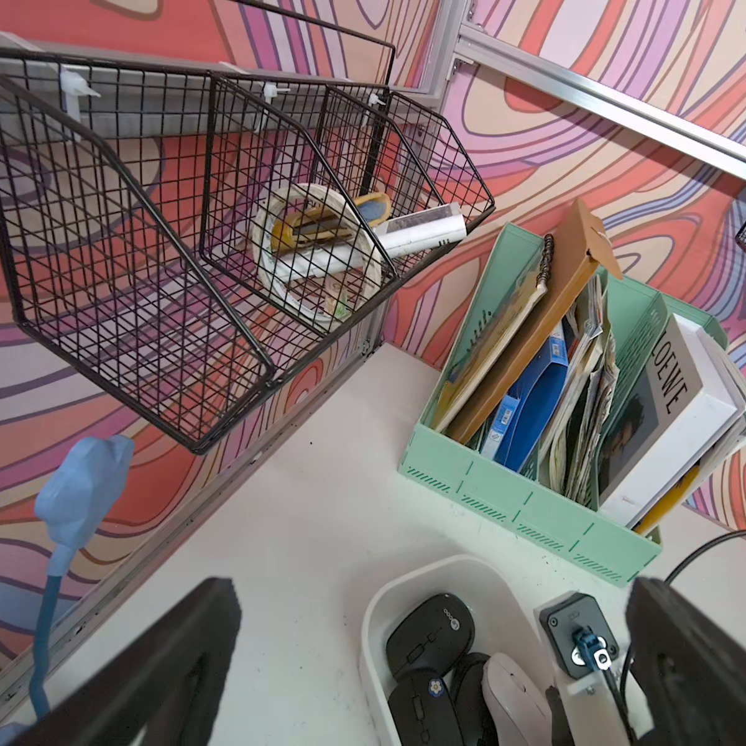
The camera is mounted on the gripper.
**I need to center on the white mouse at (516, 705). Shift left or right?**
That's right.

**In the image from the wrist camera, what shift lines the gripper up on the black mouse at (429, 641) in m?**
0.001 metres right and 0.305 metres down, then it's aligned.

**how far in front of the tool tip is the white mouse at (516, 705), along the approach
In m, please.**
Around 0.126 metres forward.

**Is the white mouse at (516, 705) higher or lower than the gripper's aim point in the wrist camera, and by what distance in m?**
Approximately 0.301 metres down.

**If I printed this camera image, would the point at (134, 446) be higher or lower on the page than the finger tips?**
The point at (134, 446) is higher in the camera image.

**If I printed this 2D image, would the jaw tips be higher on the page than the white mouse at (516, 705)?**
Yes.

